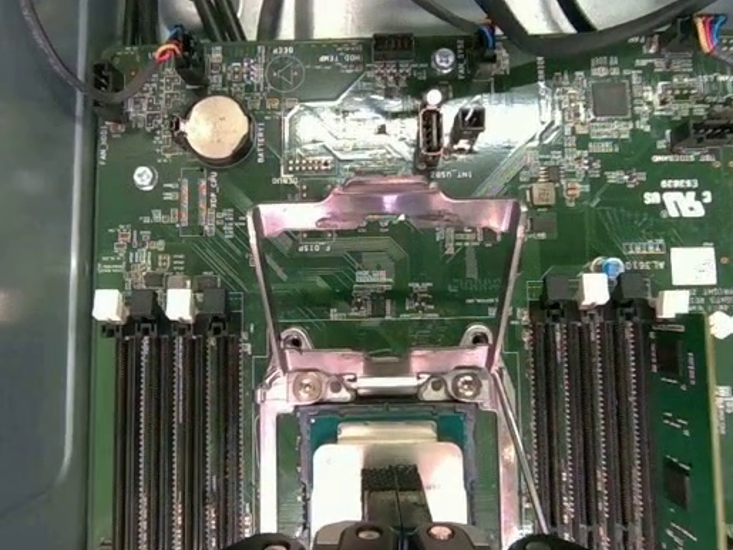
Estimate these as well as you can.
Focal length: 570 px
[request] distance between the spot at (115, 177) and the spot at (375, 147)? (Unit: m) Round it.
[reply] 0.08 metres.
[request] How far does the spot at (181, 312) lie from the point of view of this shot? (Unit: m) Round it.
[reply] 0.15 metres.
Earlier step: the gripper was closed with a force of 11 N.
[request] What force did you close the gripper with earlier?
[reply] 11 N
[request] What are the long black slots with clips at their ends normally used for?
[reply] Holding memory modules
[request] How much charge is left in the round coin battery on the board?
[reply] I can't tell the battery's charge from a photo.
[request] For the log: distance between the thin locking lever at (518, 445) and the spot at (128, 426)? (Unit: m) Round it.
[reply] 0.11 metres.
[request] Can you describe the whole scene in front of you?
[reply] I'm looking down at a green circuit board inside a grey metal case. A shiny metal frame stands open above a processor socket, with rows of long black slots on both sides. My dark gripper is at the bottom edge, over the silvery processor.
